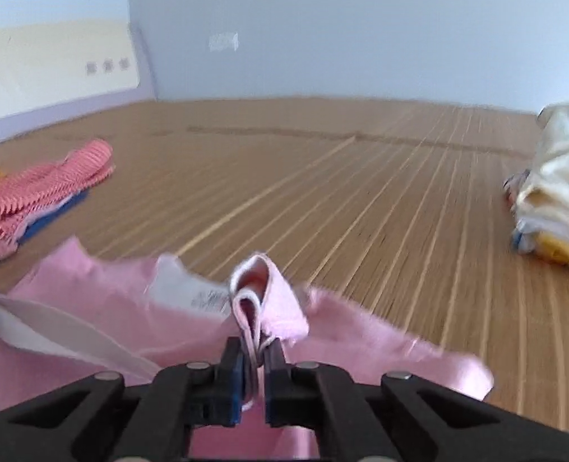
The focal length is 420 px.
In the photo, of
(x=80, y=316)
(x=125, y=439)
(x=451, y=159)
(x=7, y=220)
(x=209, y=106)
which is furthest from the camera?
(x=209, y=106)

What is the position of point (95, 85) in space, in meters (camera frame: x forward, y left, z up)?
(1.846, 0.932, 0.740)

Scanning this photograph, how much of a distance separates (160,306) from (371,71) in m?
1.64

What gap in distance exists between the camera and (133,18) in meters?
2.09

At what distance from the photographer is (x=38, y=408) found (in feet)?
0.22

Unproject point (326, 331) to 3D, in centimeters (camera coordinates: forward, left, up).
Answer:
(26.0, -2.7, -6.4)

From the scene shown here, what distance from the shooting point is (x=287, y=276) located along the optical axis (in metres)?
0.34

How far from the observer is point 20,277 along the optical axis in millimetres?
369

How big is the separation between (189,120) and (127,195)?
28.59 inches

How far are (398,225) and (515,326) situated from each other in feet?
0.60

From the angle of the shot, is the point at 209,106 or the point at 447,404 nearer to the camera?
the point at 447,404

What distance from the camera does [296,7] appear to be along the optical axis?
1.70m

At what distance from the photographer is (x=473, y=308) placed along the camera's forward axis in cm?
28.1

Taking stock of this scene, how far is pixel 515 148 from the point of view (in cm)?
76.6

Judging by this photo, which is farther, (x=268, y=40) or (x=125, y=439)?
(x=268, y=40)

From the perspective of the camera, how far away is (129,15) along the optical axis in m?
2.08

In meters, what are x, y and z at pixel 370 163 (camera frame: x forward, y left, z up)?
(0.667, -0.141, 0.110)

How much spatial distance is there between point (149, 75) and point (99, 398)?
2402 millimetres

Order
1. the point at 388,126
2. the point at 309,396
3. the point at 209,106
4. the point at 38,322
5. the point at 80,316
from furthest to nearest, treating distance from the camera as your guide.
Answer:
the point at 209,106, the point at 388,126, the point at 80,316, the point at 38,322, the point at 309,396

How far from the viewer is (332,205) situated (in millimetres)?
486

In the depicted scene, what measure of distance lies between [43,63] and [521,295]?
1991 mm

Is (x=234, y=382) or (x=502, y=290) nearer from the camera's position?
(x=234, y=382)

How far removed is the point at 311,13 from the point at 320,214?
5.112 ft
